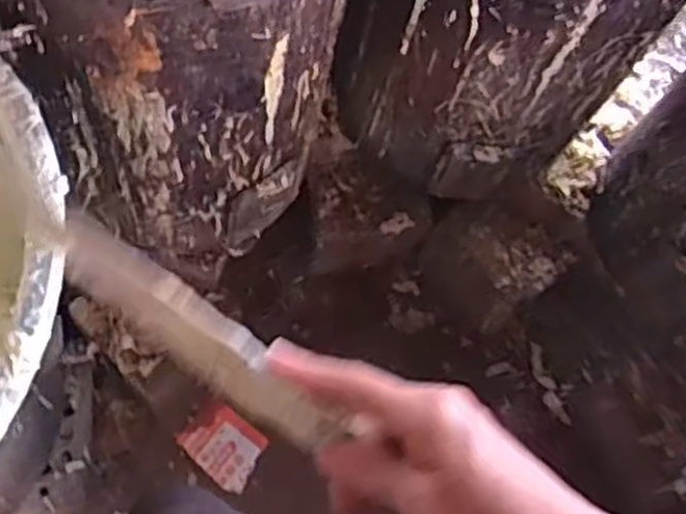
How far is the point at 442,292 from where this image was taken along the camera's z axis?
138.5 centimetres

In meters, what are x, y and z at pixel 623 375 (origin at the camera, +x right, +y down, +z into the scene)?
(0.402, 0.165, 1.280)

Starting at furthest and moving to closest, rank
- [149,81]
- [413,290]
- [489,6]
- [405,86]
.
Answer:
[413,290] > [405,86] > [489,6] > [149,81]

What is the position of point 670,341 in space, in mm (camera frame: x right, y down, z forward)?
(448, 109, 1216)

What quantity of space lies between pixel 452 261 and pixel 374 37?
0.438 meters

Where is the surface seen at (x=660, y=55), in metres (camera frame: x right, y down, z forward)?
(0.693, -0.449, 1.853)

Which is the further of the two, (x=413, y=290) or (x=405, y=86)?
(x=413, y=290)

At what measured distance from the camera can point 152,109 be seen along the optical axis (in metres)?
0.797

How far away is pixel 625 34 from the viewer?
0.898 m

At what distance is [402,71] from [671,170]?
358mm

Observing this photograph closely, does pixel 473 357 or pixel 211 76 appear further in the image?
pixel 473 357

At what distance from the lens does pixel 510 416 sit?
1.414 meters

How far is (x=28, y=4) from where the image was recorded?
686 mm

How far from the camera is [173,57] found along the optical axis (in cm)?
72.1

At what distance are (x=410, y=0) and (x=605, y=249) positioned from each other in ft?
1.759

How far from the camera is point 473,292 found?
1.374 metres

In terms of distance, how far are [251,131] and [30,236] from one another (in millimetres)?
322

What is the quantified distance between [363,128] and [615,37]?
43.2 centimetres

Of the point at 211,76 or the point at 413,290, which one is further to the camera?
the point at 413,290

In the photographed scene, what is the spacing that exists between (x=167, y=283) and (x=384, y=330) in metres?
1.031

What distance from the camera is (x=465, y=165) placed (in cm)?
114.4

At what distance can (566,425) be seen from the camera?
1.354 m

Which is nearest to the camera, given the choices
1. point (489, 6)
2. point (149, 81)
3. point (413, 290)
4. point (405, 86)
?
point (149, 81)
